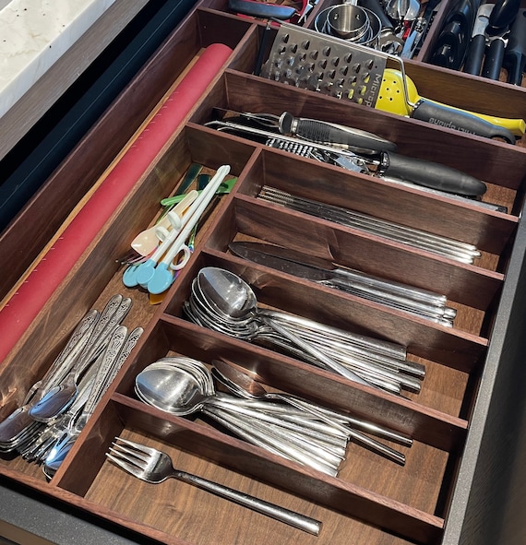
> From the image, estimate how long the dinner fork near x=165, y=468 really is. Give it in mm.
190 mm.
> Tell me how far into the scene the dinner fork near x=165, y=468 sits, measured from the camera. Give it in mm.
740 mm.
